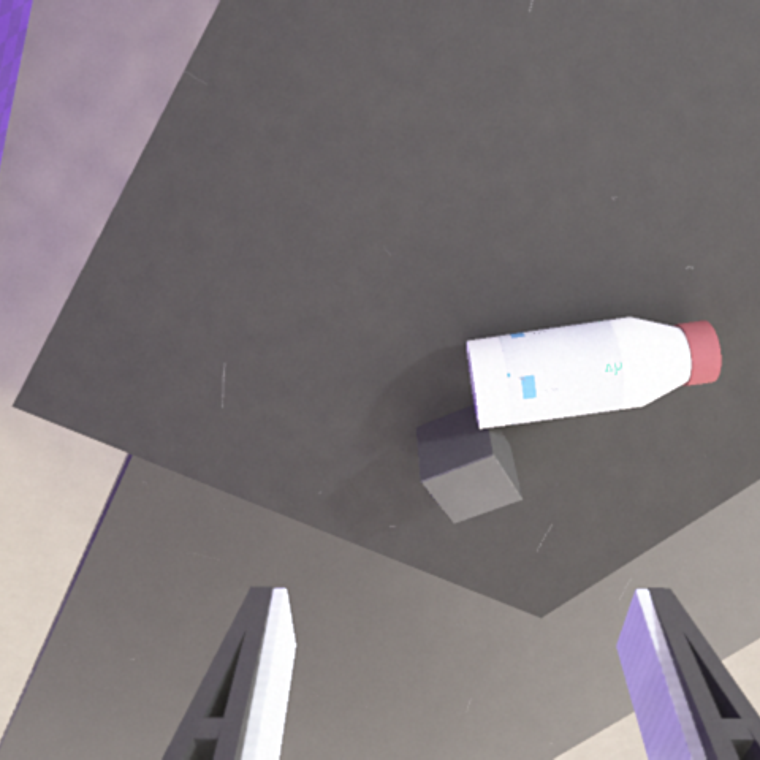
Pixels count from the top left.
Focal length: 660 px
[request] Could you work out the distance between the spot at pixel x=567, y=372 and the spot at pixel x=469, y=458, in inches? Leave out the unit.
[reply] 2.7
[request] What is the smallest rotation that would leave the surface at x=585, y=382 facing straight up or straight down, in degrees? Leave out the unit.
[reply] 25
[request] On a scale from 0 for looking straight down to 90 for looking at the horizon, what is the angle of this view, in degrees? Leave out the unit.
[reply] 40
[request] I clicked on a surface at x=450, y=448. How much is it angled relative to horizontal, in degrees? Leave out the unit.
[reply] 90
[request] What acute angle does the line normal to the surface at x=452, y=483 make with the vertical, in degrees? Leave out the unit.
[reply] 0
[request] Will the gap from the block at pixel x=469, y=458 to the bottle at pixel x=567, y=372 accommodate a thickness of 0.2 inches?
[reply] Yes
